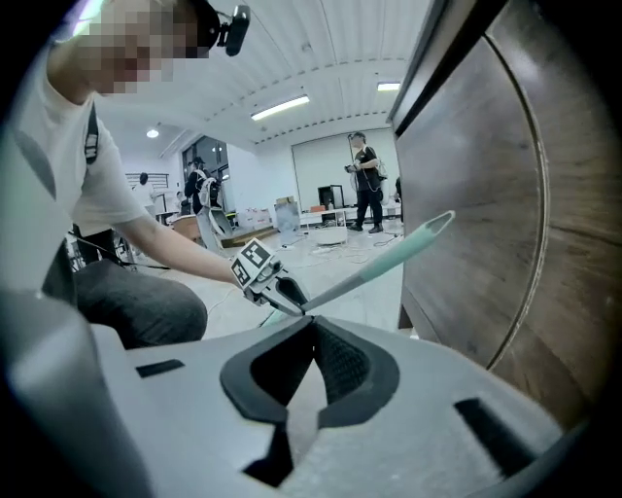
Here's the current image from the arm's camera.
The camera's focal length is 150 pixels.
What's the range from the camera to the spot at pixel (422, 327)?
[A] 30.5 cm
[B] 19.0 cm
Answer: A
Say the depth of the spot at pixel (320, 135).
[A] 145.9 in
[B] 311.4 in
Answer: A
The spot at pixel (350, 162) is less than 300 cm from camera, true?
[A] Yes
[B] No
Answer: B
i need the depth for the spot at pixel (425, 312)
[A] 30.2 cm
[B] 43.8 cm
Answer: A
